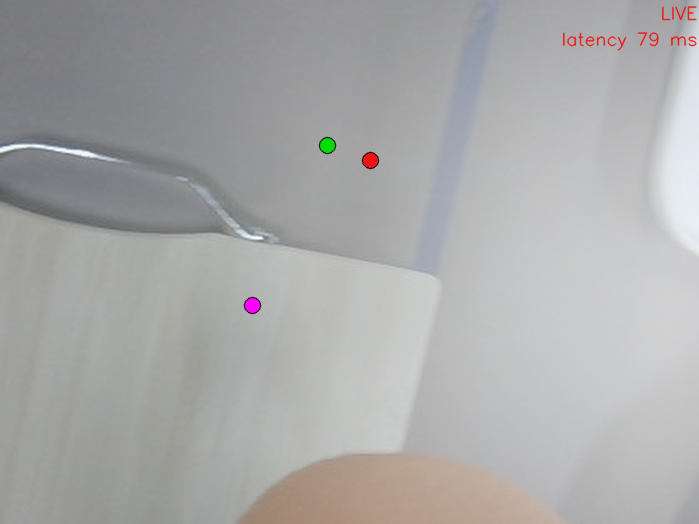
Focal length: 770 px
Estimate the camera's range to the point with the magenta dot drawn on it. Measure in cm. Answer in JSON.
{"answer_cm": 25.7}
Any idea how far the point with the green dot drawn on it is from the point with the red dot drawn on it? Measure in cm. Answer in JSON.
{"answer_cm": 1.6}
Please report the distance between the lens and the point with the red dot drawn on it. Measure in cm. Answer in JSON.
{"answer_cm": 26.6}
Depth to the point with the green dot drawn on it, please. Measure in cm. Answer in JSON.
{"answer_cm": 26.2}
